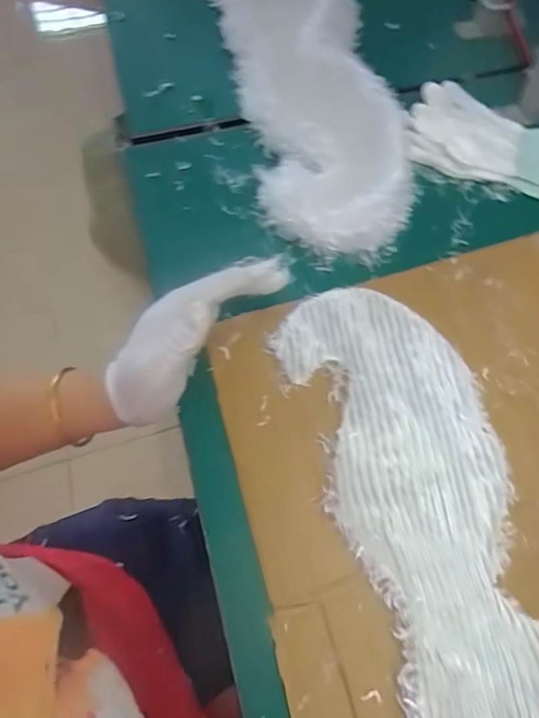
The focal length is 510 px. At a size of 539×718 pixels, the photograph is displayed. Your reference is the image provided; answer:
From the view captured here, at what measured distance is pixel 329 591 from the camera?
363 millimetres

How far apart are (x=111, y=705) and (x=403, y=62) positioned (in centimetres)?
64.0

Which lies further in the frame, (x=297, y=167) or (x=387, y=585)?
(x=297, y=167)

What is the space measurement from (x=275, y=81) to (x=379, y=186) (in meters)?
0.15

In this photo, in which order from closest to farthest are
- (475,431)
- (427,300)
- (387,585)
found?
(387,585), (475,431), (427,300)

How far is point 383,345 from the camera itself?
0.41 metres

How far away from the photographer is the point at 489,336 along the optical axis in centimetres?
41.1

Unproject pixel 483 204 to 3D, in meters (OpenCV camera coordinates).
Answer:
(0.207, -0.150, 0.459)

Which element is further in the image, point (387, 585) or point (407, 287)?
point (407, 287)

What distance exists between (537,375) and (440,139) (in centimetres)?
24.1

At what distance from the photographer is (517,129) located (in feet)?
1.50

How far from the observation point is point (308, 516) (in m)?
0.38

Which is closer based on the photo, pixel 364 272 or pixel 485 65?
pixel 364 272

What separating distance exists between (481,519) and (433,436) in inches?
2.58

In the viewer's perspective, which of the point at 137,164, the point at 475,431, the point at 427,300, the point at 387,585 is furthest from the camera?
the point at 137,164

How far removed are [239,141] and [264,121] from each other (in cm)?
4.8

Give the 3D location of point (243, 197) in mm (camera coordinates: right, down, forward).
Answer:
(-22, -156, 485)

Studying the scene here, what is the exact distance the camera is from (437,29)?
0.55m

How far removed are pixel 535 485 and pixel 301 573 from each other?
0.18 m

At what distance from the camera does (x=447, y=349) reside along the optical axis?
1.326 feet

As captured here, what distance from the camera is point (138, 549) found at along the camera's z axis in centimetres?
53.6

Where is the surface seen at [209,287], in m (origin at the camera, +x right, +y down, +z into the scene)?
(-0.039, -0.050, 0.354)

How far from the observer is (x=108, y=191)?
1160 millimetres
